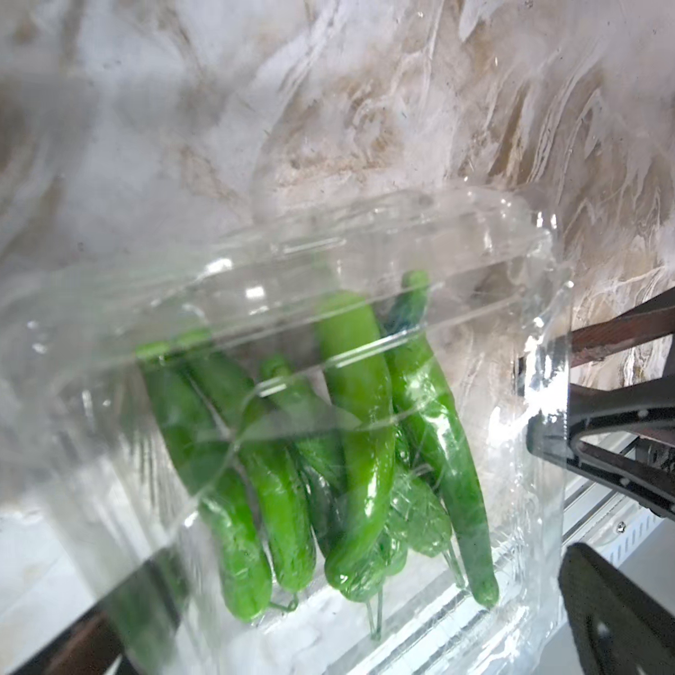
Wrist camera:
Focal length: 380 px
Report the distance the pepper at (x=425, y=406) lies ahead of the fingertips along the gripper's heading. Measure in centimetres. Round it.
4
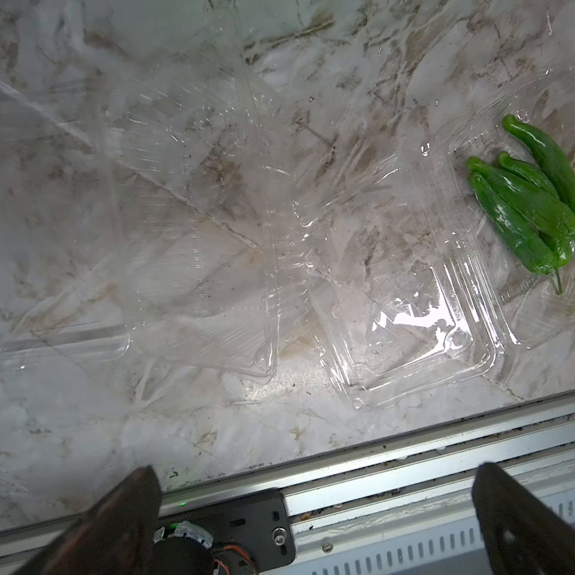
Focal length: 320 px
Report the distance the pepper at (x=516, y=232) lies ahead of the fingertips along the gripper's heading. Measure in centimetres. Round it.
20
